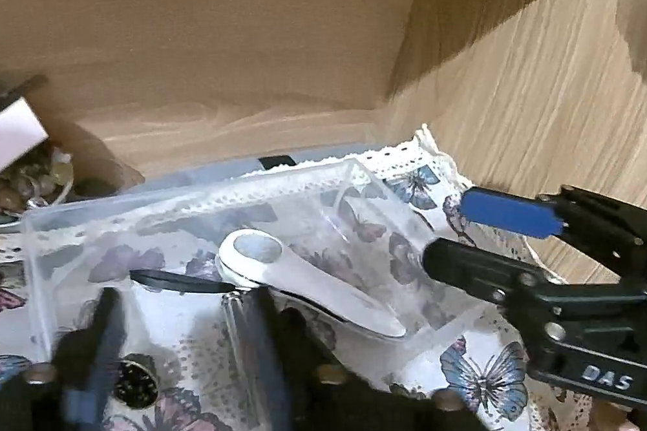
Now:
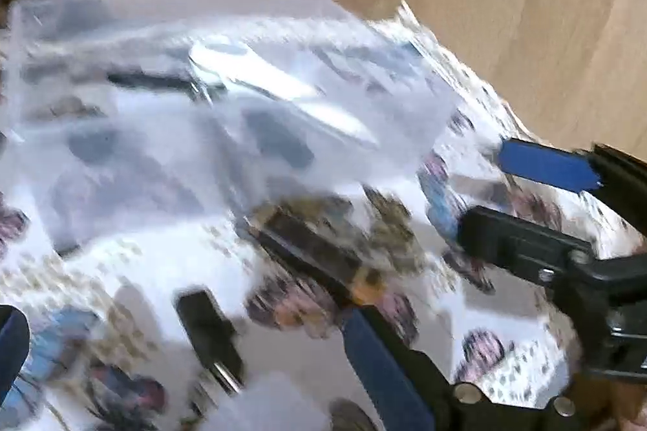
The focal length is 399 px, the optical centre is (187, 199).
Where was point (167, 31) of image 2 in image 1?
[184, 200]
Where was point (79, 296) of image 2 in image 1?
out of view
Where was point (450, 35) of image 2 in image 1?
[468, 161]
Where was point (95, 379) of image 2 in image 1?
out of view
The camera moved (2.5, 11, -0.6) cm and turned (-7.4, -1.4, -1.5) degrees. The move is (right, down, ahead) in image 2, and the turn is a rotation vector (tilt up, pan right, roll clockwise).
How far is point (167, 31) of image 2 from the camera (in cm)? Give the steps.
In image 1: (184, 200)
Lens distortion: too large to triangulate
Depth by eye ≈ 33.5 cm
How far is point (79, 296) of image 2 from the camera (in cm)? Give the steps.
In image 1: out of view, so can't triangulate
Depth by eye ≈ 16.9 cm
